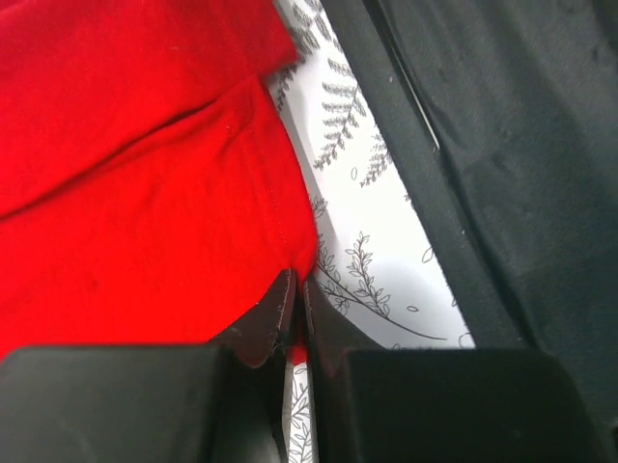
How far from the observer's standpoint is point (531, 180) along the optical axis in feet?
0.450

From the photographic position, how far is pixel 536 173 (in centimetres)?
13.7

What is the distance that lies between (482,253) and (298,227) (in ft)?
0.232

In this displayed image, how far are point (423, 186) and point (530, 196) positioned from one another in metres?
0.038

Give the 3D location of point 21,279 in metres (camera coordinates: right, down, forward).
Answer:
(-0.141, 0.022, 0.188)

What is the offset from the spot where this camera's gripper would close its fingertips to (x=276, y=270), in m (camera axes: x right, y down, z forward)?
(-0.009, -0.003, 0.007)

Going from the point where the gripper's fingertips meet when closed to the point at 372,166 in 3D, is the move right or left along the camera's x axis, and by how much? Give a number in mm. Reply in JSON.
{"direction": "right", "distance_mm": 29}

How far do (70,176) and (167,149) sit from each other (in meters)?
0.052

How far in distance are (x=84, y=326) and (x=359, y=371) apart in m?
0.190

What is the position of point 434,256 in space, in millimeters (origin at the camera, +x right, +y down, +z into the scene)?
(51, 8, 146)

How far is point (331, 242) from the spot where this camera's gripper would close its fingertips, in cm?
2.1

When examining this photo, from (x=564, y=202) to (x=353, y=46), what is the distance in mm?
98

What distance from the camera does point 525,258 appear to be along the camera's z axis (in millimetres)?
139

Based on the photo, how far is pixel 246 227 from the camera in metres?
0.159

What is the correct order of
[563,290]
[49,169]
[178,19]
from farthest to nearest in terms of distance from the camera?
1. [49,169]
2. [178,19]
3. [563,290]

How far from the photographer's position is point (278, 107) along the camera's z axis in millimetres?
157

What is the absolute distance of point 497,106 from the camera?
139 mm

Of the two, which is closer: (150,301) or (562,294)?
(562,294)

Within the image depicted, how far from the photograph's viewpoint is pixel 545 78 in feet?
0.443

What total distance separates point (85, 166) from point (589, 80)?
20.6 cm

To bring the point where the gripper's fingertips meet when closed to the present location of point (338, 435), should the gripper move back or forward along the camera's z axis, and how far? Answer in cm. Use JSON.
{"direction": "back", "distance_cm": 10.9}

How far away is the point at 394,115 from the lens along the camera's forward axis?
148mm

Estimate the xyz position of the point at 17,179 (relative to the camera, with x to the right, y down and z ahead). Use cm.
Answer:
(-13.9, -2.7, 18.3)

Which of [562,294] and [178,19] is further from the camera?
[178,19]

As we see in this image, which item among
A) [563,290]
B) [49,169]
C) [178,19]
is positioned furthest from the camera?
[49,169]

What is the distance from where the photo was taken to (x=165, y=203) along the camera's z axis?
16.7 cm
